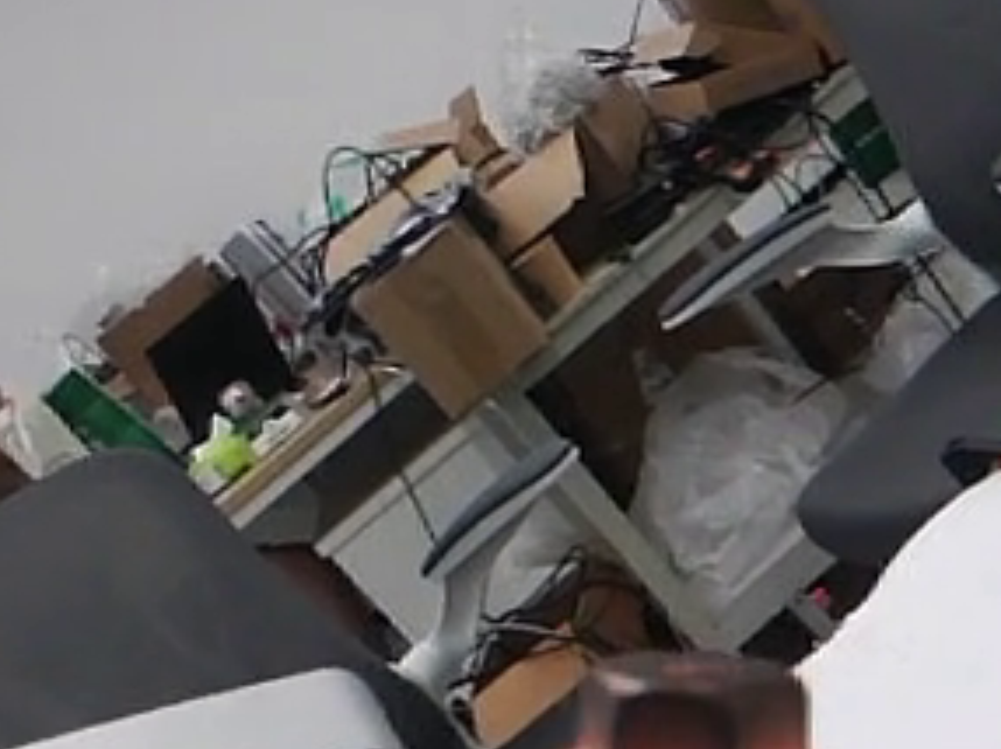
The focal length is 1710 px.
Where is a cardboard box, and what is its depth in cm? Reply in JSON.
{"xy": [446, 309], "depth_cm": 240.7}
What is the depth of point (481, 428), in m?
2.61
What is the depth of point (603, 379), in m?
2.89
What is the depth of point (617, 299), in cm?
245.0
